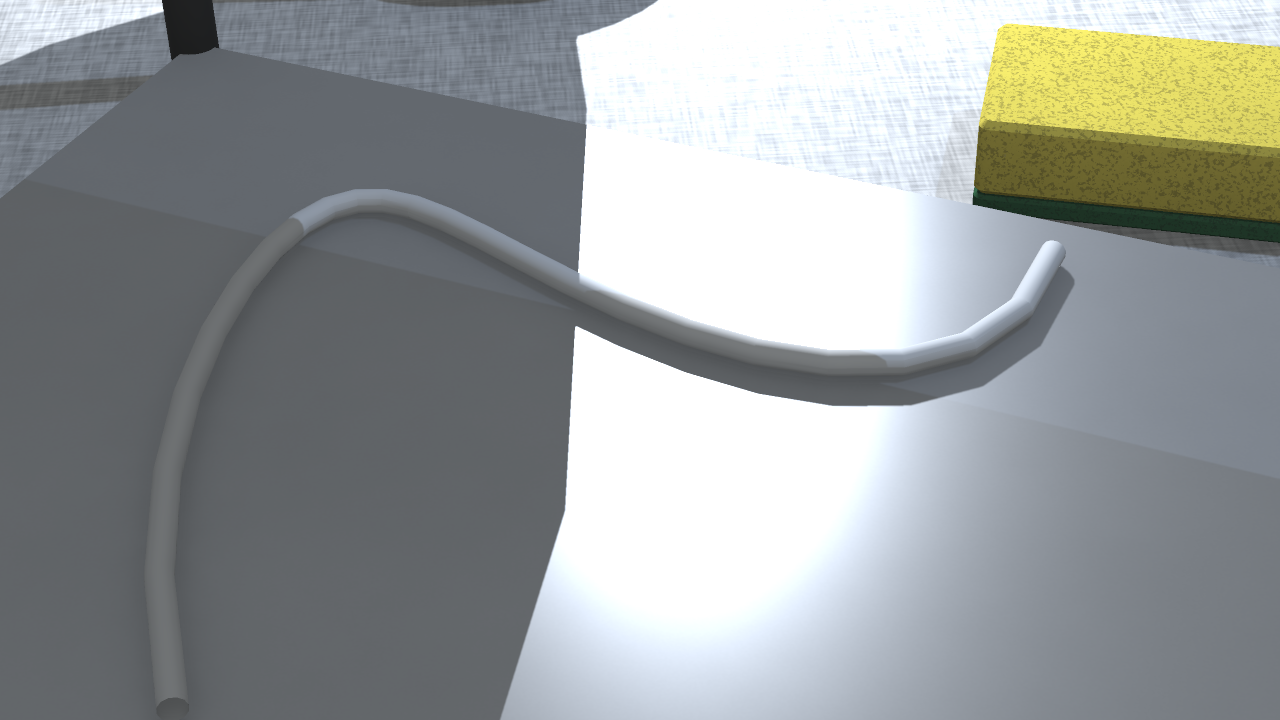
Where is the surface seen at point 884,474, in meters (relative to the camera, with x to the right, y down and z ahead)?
(0.058, 0.027, 0.528)

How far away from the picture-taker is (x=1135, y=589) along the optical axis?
19.44 inches

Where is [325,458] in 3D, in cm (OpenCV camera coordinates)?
(-7.6, 2.4, 53.7)

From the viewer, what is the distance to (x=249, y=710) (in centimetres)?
46.8

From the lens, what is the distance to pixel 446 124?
0.666 meters

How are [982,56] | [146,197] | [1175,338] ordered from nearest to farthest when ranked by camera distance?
[1175,338], [146,197], [982,56]

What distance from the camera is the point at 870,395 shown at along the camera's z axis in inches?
21.78

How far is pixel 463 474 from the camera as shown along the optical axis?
1.742 feet

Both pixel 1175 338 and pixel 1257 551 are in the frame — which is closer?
pixel 1257 551

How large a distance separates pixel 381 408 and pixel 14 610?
0.104 m

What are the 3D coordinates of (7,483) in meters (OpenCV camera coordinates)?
(-0.152, 0.030, 0.531)

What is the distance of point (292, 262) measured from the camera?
0.607 meters

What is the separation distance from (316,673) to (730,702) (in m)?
0.089

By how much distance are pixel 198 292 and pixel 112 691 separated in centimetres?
15.1

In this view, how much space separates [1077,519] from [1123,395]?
0.051 metres

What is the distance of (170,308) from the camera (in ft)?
1.935

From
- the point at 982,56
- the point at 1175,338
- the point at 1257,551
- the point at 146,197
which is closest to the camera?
the point at 1257,551

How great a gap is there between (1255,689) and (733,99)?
29.9 centimetres

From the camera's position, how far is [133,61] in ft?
2.402

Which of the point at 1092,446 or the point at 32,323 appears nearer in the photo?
the point at 1092,446

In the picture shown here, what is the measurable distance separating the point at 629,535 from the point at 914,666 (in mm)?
76

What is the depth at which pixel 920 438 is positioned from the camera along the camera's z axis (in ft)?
1.768

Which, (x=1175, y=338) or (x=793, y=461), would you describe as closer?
(x=793, y=461)
